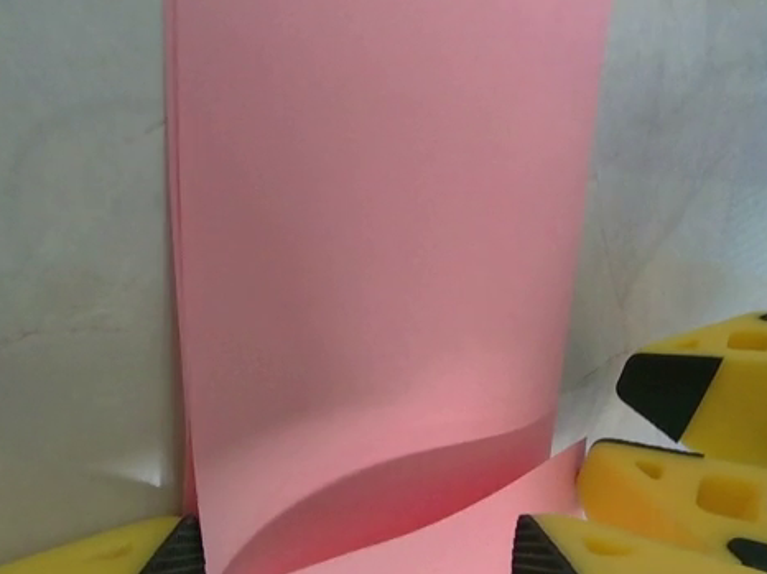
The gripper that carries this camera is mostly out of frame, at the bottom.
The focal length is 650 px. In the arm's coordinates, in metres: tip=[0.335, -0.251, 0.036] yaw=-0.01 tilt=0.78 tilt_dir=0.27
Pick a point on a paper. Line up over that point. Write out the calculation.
Paper: pixel (384, 66)
Going straight down, the gripper lands at: (282, 500)
Offset right in the picture ~ 0.019 m
Offset up in the picture ~ 0.067 m
Picture right, in the arm's axes = (cos(yaw), sin(yaw)) = (cos(-0.01), sin(-0.01)) = (1.000, -0.010)
Picture up, in the arm's axes = (-sin(yaw), cos(yaw)) = (0.010, 1.000)
Move = offset right * picture right + offset up * picture up = 0.019 * (1.000, -0.010) + 0.067 * (0.010, 1.000) = (0.020, 0.067) m
Goal = tip + move = (0.335, -0.251) + (0.020, 0.067) = (0.355, -0.184) m
Distance to move = sqrt(0.020**2 + 0.067**2) = 0.070 m
Lined up to begin with (within 0.02 m)? 0.070 >= 0.02, so no
